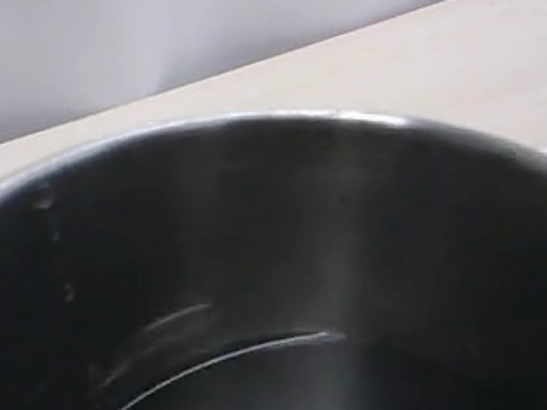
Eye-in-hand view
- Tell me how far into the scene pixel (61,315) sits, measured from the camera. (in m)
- 0.118 m
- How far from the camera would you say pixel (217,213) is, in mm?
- 127 mm
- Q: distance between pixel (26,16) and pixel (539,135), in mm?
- 274 mm
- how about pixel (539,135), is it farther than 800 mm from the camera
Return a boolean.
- false
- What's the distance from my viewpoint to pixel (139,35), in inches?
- 19.6 in
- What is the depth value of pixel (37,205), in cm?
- 11.0 cm
